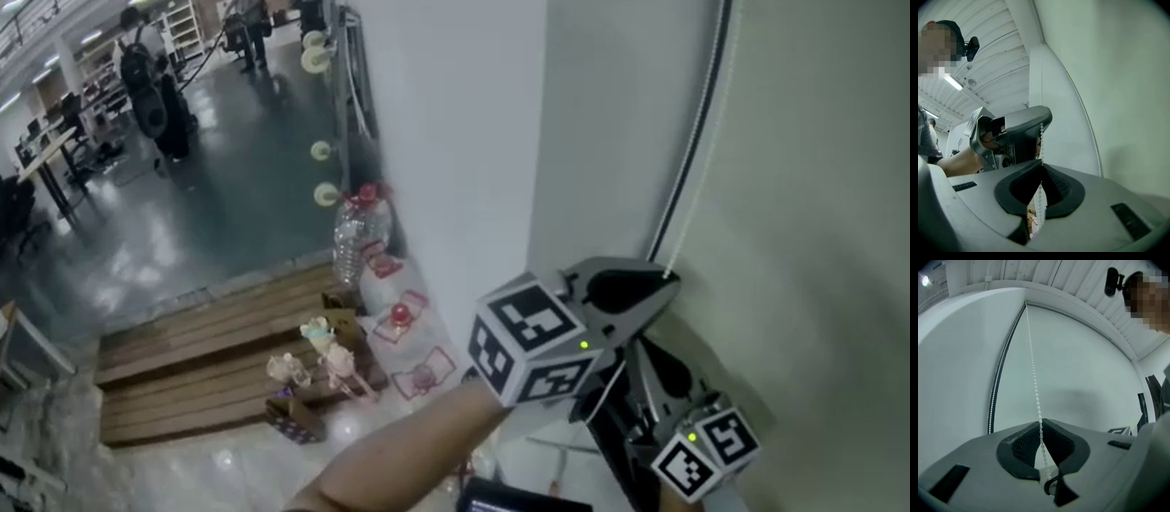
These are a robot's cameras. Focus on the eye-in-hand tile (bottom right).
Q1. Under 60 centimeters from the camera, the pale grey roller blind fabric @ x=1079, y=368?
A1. Yes.

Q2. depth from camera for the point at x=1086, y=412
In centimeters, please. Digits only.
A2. 25.8

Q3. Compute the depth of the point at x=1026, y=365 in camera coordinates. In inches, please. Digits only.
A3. 10.3

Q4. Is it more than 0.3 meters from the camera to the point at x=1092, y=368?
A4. Yes.

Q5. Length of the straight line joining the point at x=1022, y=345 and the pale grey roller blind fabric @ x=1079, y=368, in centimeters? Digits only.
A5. 28.9

